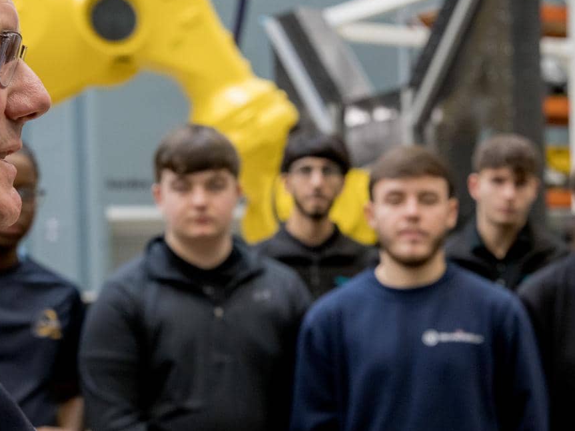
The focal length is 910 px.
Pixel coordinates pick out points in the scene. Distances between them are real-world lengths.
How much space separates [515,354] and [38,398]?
136 cm

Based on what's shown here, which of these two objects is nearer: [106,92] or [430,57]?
[430,57]

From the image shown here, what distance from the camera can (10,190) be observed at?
3.17 ft

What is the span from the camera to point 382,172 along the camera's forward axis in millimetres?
2748

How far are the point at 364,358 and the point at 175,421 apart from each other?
550 mm

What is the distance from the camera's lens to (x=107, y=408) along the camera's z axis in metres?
2.45

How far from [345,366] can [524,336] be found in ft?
1.65

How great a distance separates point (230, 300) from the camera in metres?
2.67

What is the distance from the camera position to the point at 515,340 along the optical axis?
100 inches

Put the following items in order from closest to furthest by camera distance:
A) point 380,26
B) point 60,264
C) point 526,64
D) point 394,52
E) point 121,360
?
point 121,360 → point 526,64 → point 380,26 → point 60,264 → point 394,52

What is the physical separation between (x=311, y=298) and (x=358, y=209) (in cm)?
135

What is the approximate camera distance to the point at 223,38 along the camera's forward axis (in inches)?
123

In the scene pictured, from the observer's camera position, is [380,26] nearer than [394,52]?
Yes

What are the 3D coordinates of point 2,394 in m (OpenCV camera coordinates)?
(-0.23, 0.14, 0.72)

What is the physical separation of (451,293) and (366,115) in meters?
2.44

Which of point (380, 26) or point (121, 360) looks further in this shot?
point (380, 26)

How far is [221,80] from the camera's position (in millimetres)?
3143

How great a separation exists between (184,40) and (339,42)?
2.70 metres

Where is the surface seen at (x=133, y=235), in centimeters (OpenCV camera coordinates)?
(-159, 21, 931)

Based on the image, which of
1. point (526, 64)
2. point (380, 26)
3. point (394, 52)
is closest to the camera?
point (526, 64)

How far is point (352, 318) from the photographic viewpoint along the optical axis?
8.51 feet

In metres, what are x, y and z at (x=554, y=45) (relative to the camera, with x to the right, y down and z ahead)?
(1.80, -1.15, 6.24)

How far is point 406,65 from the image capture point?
427 inches
